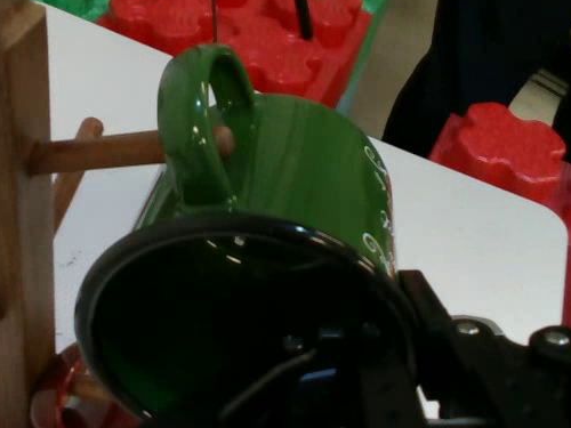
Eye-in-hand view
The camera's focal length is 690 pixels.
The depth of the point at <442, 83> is 94 cm.
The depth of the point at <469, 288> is 58 cm.
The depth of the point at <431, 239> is 61 cm.
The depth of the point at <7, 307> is 24 cm.
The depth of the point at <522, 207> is 67 cm.
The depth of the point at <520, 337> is 56 cm.
